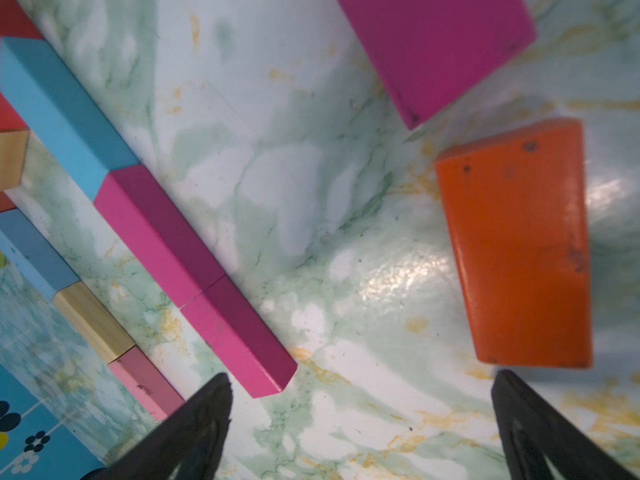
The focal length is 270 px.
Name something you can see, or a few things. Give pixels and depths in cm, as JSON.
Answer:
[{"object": "orange block", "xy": [517, 249], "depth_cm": 6.0}]

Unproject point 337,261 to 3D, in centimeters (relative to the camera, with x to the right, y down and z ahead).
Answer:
(0.8, 0.8, 10.6)

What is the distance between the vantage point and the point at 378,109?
76 millimetres

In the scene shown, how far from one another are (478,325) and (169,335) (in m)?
0.200

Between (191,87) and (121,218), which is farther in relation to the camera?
(121,218)

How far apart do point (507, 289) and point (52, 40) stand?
7.61 inches

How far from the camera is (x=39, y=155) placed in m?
0.174

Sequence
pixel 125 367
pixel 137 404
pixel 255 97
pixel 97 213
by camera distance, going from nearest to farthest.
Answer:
pixel 255 97 → pixel 97 213 → pixel 125 367 → pixel 137 404

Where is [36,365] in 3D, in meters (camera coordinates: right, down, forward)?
(-0.374, 0.156, 0.419)

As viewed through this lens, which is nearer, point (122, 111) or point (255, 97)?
point (255, 97)

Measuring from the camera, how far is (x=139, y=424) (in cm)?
33.0

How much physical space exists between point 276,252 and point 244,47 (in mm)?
70

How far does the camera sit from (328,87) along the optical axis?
80 mm

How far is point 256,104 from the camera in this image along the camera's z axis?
9.4 cm

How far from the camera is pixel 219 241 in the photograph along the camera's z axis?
133 mm

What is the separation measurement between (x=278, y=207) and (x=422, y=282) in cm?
6.1

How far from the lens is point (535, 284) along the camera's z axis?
0.061 metres

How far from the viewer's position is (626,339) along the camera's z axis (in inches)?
2.64
